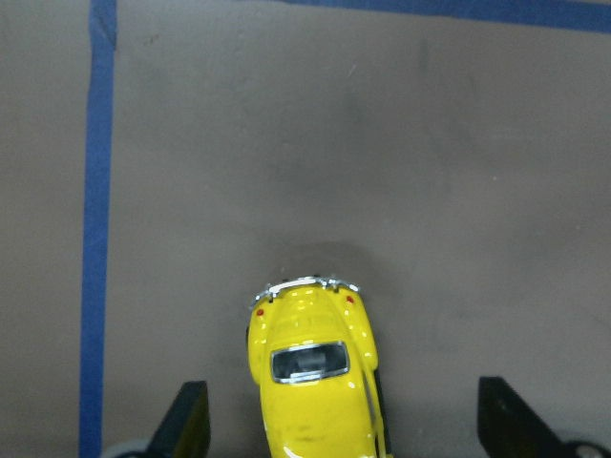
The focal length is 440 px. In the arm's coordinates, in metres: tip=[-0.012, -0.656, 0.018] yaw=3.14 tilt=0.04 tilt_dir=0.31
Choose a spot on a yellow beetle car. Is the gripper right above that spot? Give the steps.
Yellow beetle car: pixel (312, 353)
Going straight down, the gripper lands at: (341, 391)
Error right in the picture ~ -0.010 m
Error up in the picture ~ 0.020 m
Picture right, in the arm's axes = (cos(yaw), sin(yaw)) = (cos(3.14), sin(3.14)) = (-1.000, 0.002)
Picture up, in the arm's axes = (-sin(yaw), cos(yaw)) = (-0.002, -1.000)
Move = error right * picture right + error up * picture up = -0.010 * (-1.000, 0.002) + 0.020 * (-0.002, -1.000) = (0.010, -0.020) m
New position = tip + move = (-0.012, -0.656) + (0.010, -0.020) = (-0.002, -0.676) m
Length of the move = sqrt(0.010**2 + (-0.020)**2) = 0.022 m
Lined up (within 0.02 m)? 0.022 >= 0.02, so no
